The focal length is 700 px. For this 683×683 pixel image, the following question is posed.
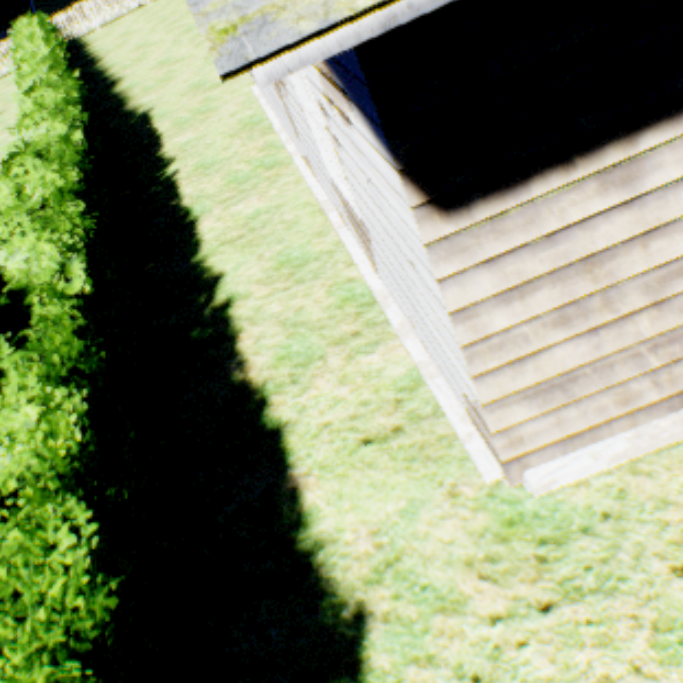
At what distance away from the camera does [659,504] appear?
4689 mm

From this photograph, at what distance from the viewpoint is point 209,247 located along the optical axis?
28.9 ft

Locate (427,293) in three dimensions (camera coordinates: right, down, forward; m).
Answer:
(0.48, -0.32, 4.39)

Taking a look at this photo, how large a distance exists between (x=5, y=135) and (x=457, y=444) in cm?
1753

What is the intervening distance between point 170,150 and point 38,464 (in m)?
9.33

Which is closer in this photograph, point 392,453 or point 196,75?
point 392,453

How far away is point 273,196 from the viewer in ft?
30.5

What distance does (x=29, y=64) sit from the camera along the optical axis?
1462 centimetres

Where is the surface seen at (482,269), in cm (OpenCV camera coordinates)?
(71, -41, 392)

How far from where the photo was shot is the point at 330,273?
749 cm

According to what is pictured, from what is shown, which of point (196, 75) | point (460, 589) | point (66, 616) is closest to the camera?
point (66, 616)

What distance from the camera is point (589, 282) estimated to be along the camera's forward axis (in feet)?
13.6

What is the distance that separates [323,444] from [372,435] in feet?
1.25

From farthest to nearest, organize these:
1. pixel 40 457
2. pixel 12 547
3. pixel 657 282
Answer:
pixel 657 282 > pixel 40 457 > pixel 12 547

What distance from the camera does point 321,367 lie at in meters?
6.43

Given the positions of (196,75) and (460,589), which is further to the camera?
(196,75)

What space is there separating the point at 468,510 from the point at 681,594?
1.16 metres

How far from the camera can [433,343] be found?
519 centimetres

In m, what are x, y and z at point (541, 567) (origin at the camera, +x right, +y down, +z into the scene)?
(1.06, 1.21, 4.60)

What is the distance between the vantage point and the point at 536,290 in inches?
161

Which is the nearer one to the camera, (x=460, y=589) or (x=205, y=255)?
(x=460, y=589)

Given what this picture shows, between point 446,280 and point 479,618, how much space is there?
1.92 m

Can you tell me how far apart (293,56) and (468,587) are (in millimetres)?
3612
